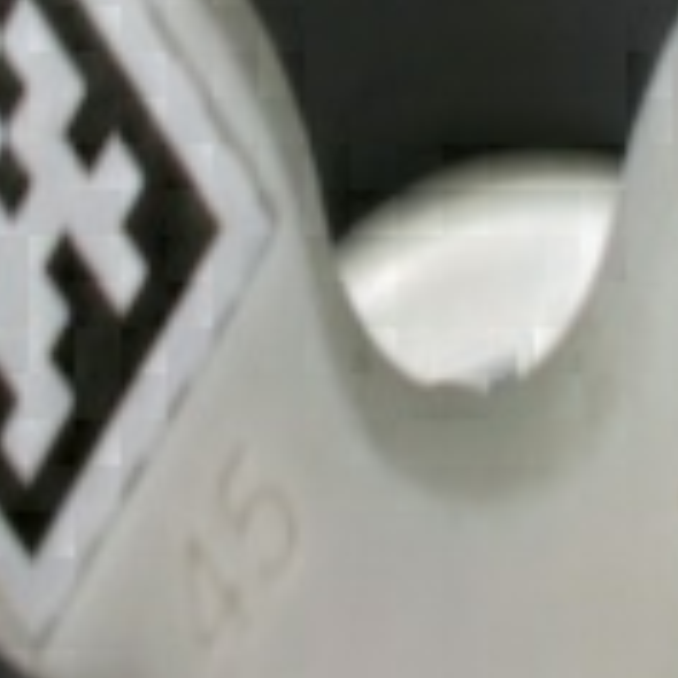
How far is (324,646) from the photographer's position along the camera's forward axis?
69 millimetres

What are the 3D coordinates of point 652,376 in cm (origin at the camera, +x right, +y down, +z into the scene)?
(2.2, 0.2, 6.4)

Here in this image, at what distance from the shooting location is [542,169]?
0.661 feet

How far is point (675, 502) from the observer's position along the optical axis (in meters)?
0.066

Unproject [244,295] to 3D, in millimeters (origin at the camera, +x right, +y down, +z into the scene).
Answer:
(-7, -2, 63)

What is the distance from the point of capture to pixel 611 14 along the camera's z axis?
200mm

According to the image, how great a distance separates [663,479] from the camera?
65 mm

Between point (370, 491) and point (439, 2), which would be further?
point (439, 2)

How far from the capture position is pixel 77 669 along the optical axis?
0.069 meters

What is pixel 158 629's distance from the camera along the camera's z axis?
69mm

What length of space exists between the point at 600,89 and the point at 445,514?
15.1cm

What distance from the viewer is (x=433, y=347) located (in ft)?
0.683

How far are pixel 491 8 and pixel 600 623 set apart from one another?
0.470ft

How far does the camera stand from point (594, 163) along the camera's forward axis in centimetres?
20.4

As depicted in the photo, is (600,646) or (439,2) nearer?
(600,646)

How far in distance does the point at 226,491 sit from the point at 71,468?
1.1 centimetres

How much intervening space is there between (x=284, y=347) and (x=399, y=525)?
0.011 meters

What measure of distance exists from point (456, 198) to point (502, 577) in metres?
0.133

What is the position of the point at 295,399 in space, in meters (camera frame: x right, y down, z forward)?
(-0.003, 0.002, 0.065)

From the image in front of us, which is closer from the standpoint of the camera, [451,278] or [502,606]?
[502,606]

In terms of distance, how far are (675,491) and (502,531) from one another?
0.042ft
